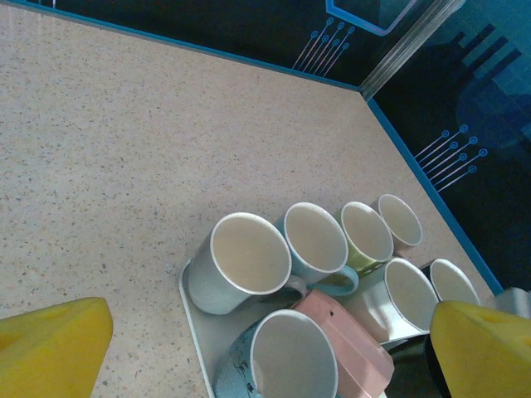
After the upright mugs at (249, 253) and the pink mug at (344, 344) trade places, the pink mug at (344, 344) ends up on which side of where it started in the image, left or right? left
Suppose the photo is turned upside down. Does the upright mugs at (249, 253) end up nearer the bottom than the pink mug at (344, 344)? yes
